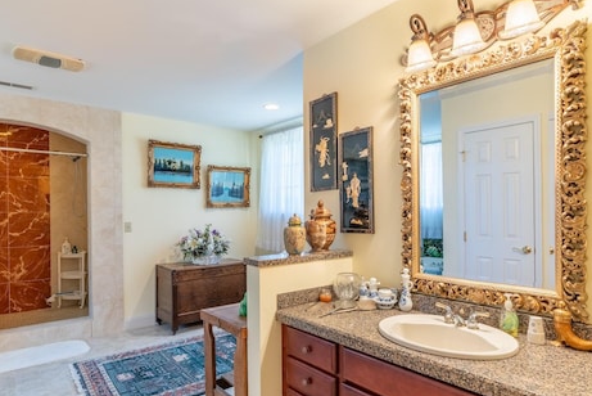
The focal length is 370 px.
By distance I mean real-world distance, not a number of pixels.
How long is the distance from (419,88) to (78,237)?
16.1ft

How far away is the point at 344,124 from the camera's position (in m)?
2.34

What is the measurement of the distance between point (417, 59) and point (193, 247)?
11.2ft

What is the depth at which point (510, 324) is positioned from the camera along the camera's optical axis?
145cm

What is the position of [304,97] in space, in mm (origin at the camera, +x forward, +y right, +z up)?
(2631, 64, 697)

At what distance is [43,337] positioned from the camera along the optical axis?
366cm

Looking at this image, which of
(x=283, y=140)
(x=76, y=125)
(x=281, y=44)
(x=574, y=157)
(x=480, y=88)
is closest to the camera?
(x=574, y=157)

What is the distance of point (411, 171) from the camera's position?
1919 millimetres

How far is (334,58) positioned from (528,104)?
1.24 metres

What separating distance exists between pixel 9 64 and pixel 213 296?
2.80m

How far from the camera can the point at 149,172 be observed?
14.3 feet

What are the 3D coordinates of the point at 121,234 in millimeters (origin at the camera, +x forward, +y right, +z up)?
(4137, -1961, -422)

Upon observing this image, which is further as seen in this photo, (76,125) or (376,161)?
(76,125)

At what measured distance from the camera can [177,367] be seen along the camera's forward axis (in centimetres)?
310

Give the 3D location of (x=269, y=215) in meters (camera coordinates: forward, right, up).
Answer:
(4.81, -0.35, -0.24)

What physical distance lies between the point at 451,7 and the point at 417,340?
1582 millimetres

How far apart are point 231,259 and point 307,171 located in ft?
8.55

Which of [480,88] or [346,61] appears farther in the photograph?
[346,61]

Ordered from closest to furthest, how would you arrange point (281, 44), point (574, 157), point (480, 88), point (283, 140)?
point (574, 157), point (480, 88), point (281, 44), point (283, 140)

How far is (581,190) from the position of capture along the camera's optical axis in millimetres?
1378

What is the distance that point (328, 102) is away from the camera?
7.95ft

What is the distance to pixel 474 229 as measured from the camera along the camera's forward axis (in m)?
1.71

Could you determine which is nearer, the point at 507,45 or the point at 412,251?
the point at 507,45
